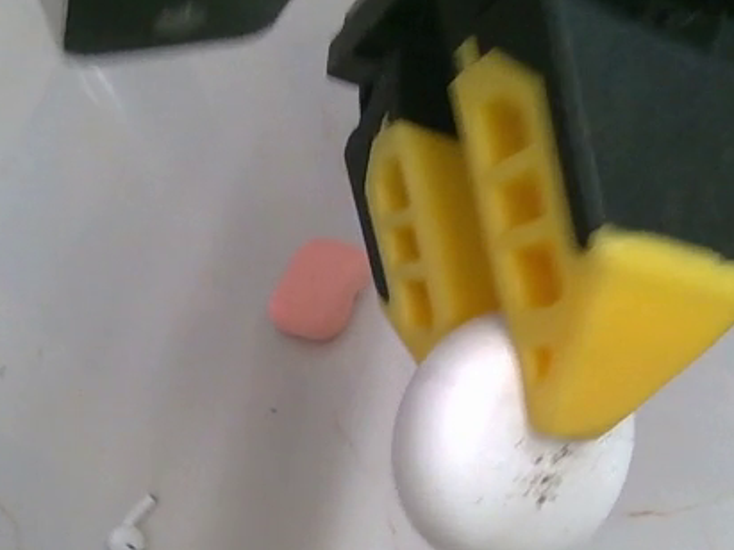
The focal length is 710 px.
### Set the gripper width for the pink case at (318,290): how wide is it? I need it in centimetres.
roughly 4.4 cm

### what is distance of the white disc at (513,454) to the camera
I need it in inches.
Depth: 4.6 in.

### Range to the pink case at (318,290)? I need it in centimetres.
Estimated at 37.5 cm.

